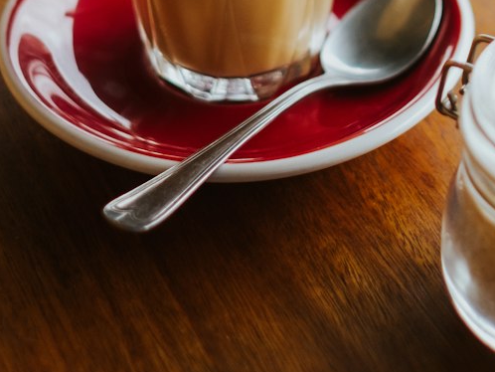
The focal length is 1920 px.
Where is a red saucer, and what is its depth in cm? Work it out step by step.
Pixel: (167, 125)
Edge pixels: (2, 63), (457, 54)
Size in pixels = sqrt((457 - 2)^2 + (63 - 54)^2) = 455 px
Physical size ≈ 14.5 cm
Depth = focal length * physical size / size in pixels = 1920 * 14.5 / 455 = 61.2 cm
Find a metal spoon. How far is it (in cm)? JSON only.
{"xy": [342, 66], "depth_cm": 61.5}
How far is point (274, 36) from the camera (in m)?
0.617
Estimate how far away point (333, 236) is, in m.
0.574
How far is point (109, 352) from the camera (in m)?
0.537
